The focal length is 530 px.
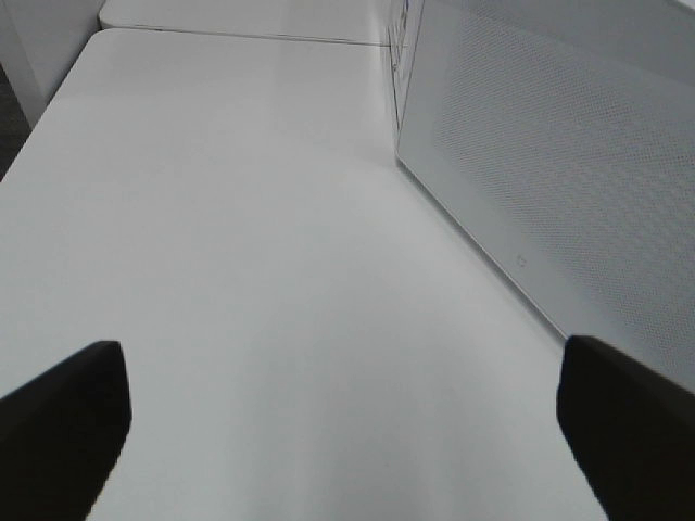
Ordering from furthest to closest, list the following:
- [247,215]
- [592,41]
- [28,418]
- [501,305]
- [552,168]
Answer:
1. [247,215]
2. [501,305]
3. [552,168]
4. [592,41]
5. [28,418]

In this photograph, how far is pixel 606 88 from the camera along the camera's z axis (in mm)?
302

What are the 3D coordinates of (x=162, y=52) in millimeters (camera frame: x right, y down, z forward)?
(-219, -221, 645)

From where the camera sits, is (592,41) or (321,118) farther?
(321,118)

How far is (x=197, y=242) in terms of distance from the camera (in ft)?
1.470

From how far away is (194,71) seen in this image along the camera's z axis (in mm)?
623

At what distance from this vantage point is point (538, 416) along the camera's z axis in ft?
1.196

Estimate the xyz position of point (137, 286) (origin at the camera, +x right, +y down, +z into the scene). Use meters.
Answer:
(-0.159, 0.038, 0.413)

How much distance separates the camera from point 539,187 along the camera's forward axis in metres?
0.373

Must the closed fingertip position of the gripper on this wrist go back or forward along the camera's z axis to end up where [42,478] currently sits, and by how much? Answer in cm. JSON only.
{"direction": "back", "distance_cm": 3.2}

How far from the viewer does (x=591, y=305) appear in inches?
14.43

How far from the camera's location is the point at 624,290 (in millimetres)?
336

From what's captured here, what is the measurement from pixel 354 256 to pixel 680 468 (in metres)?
0.371

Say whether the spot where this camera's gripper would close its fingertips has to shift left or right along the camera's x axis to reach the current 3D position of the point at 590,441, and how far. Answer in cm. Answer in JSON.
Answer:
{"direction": "right", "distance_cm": 5.0}

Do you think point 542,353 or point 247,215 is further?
point 247,215

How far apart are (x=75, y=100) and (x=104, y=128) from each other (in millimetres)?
62

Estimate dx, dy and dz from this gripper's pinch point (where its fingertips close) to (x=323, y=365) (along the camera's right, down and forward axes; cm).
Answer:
(-1.6, 5.9, 25.7)

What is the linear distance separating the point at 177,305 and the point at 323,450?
0.154m

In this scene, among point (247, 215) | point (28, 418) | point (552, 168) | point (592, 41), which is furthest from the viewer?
point (247, 215)

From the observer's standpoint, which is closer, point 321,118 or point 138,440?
point 138,440

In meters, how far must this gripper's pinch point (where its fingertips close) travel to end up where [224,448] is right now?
0.246

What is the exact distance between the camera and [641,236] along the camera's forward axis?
1.026 feet

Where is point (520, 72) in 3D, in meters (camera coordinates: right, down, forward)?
(0.115, -0.108, 0.354)

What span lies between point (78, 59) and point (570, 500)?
646mm

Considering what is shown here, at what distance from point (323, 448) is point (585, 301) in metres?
0.202

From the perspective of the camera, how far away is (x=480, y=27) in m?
0.374

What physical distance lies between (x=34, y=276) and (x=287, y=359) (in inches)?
8.14
